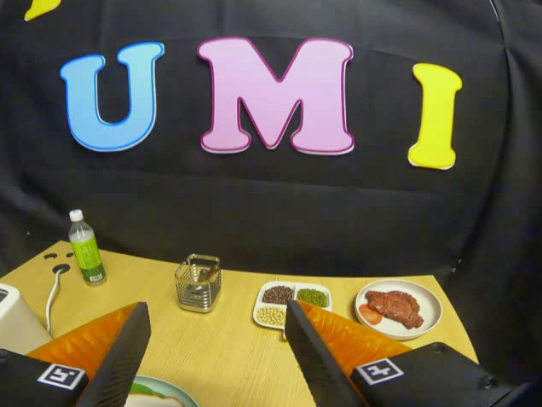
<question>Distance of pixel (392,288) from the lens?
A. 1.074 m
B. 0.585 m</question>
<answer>B</answer>
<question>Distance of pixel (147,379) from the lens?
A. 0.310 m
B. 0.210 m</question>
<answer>A</answer>
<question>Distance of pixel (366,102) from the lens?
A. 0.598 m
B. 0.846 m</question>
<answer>A</answer>
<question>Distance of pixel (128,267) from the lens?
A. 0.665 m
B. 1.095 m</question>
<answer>A</answer>
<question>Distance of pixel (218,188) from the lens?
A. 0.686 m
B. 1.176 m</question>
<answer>A</answer>
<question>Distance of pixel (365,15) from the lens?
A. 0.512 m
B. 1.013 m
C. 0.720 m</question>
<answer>A</answer>
